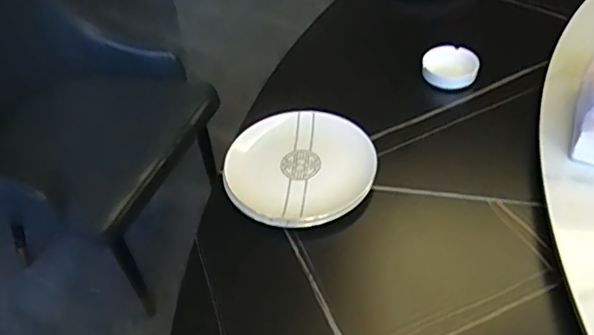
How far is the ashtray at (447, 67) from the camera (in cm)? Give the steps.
Edges: (421, 67), (479, 67)
Real size ≈ 9.3 cm
Size in pixels = 479 - 421 = 58 px
Focal length ≈ 540 px
Depth = focal length * real size / size in pixels = 540 * 9.3 / 58 = 86.6 cm
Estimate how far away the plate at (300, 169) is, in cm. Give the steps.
Edges: (222, 168), (377, 168)
Real size ≈ 21.0 cm
Size in pixels = 377 - 222 = 155 px
Depth = focal length * real size / size in pixels = 540 * 21.0 / 155 = 73.2 cm
